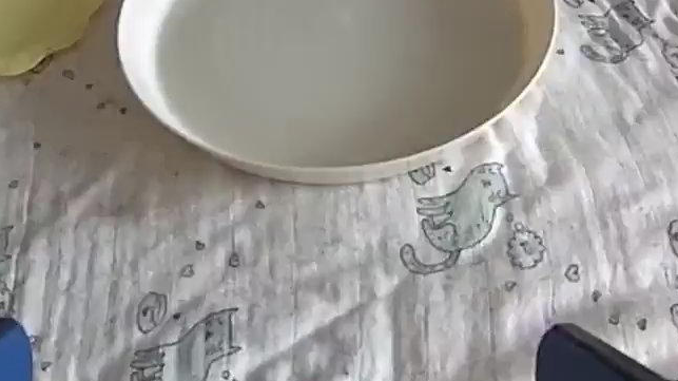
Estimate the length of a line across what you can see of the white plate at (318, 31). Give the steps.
Physical size ~ 18.6 cm
Opposite edges: (118, 31), (554, 31)
Size in pixels = 554 - 118 = 436 px
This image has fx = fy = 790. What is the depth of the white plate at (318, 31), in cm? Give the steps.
Depth = focal length * physical size / size in pixels = 790 * 18.6 / 436 = 33.7 cm
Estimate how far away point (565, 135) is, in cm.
29.2
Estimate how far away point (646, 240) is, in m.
0.258
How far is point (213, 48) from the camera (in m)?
0.344
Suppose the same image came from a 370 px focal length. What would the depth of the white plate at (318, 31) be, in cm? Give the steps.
Depth = focal length * physical size / size in pixels = 370 * 18.6 / 436 = 15.8 cm
